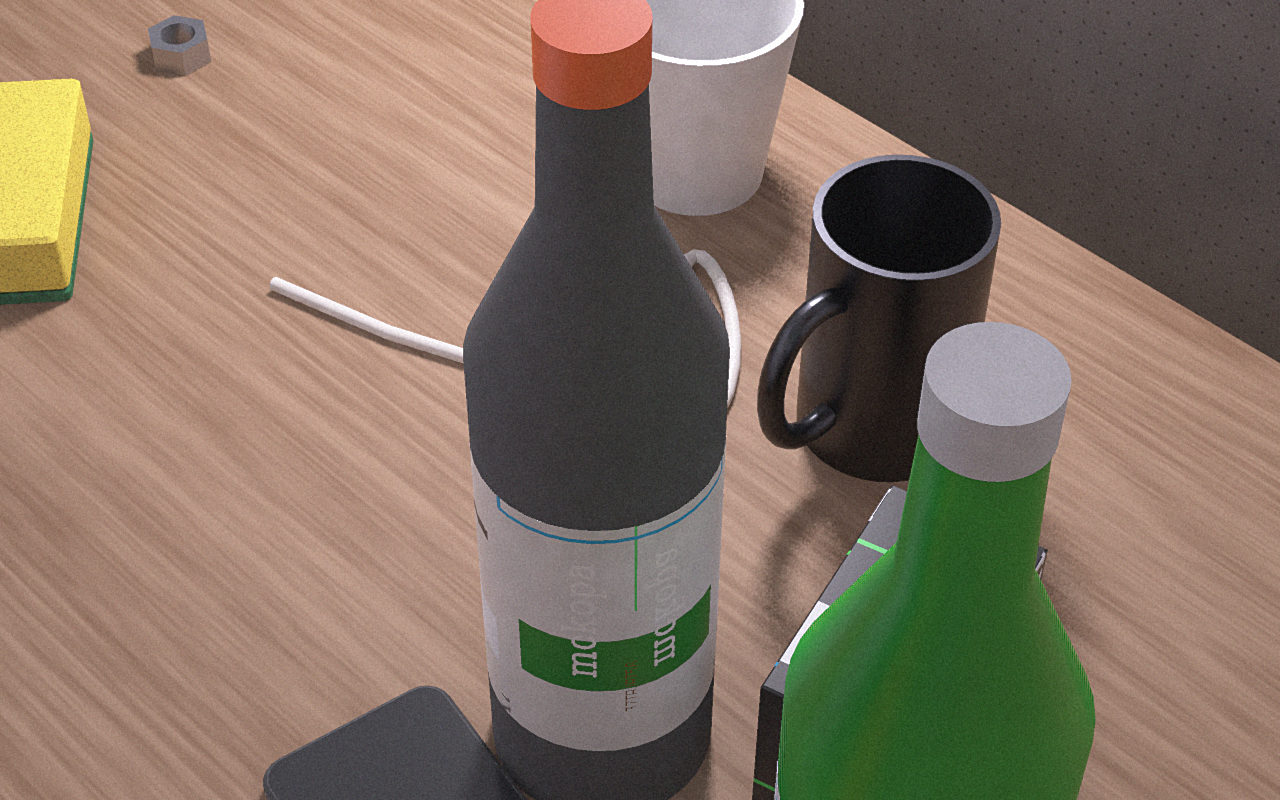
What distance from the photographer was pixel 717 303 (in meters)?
0.889

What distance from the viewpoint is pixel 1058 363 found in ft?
1.457

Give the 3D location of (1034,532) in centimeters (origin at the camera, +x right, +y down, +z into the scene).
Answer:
(8.6, 2.9, 46.5)

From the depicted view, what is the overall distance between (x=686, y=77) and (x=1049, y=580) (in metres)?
0.246

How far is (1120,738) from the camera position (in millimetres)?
741

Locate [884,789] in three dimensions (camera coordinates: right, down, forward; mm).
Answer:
(57, 91, 499)

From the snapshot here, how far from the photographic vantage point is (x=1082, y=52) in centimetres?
96.4

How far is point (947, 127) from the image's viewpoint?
1.056 metres

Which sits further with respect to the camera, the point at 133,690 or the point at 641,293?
the point at 133,690

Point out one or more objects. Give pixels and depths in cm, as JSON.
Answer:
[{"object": "cup", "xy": [716, 97], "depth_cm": 86.7}, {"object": "mug", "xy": [878, 309], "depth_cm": 75.7}]

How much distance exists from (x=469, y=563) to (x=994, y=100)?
1.260 ft

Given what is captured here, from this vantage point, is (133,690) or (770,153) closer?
(133,690)

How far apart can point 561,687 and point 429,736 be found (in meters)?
0.083

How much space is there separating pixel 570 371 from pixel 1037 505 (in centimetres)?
15.9

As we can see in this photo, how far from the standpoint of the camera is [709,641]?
2.247 feet

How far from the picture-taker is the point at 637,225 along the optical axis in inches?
22.08

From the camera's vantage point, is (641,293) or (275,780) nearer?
(641,293)

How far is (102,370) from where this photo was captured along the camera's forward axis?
2.825ft
